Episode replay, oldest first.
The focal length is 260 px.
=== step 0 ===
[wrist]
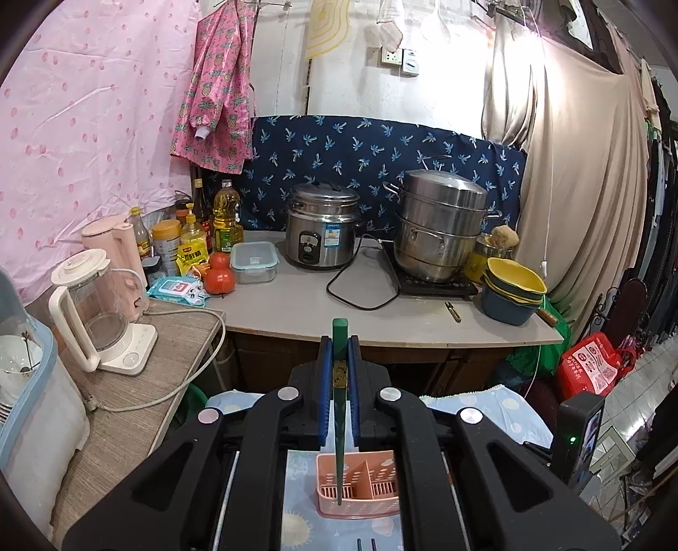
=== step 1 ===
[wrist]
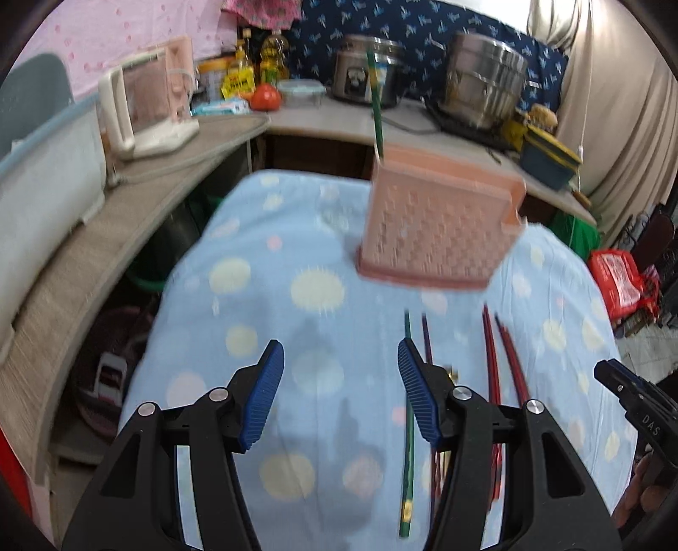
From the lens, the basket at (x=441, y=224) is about 24.0 centimetres away.
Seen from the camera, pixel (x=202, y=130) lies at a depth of 45.2 centimetres.
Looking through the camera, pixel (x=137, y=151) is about 34.7 centimetres away.
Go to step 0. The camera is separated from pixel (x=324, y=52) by 79.6 centimetres.
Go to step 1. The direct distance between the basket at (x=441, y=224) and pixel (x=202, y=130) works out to 52.6 centimetres.
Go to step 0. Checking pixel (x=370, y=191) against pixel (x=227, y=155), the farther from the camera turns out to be pixel (x=370, y=191).
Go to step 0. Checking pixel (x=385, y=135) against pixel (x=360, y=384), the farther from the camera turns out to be pixel (x=385, y=135).
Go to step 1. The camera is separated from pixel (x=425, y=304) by 29.2 centimetres.
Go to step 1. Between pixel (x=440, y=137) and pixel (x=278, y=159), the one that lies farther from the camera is pixel (x=278, y=159).
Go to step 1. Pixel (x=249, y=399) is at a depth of 7.4 centimetres.
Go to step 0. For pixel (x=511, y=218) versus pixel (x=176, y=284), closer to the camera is pixel (x=176, y=284).
